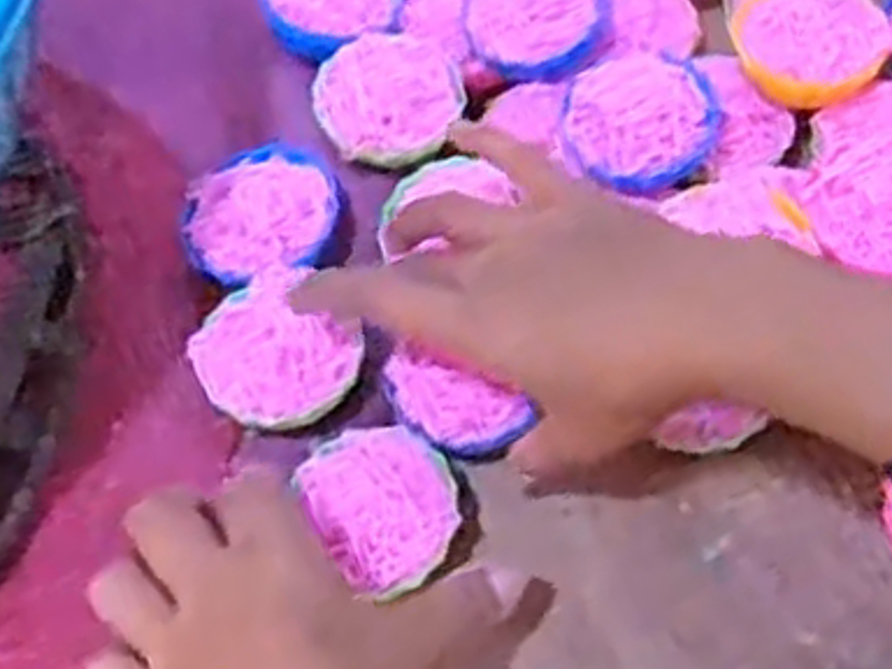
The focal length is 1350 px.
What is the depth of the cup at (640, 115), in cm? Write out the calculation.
Endpoints: (560, 124), (722, 124)
Actual span ≈ 6.4 cm
Apparent span = 722 - 560 = 162 px
Depth = focal length * actual span / apparent span = 1350 * 6.4 / 162 = 53.3 cm
